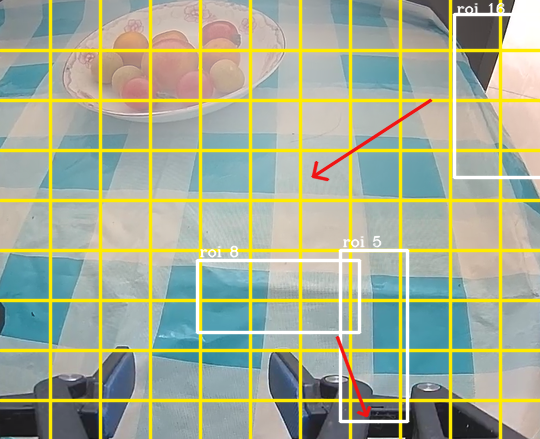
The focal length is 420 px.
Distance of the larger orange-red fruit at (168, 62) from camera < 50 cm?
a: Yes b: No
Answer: a
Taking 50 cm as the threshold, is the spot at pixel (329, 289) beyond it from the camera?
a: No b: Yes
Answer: a
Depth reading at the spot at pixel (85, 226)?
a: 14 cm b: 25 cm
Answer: b
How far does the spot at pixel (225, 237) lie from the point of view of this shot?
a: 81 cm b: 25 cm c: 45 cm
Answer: b
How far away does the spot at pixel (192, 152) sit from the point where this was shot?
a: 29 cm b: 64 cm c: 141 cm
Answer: a
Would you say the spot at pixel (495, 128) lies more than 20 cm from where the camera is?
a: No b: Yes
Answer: b
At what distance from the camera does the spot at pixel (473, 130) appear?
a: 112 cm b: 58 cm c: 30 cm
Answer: c
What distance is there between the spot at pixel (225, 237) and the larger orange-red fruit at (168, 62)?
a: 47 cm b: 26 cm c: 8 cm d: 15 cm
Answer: d
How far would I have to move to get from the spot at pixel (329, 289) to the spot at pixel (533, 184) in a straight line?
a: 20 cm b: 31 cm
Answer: a
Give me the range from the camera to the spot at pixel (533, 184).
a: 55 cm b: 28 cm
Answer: b
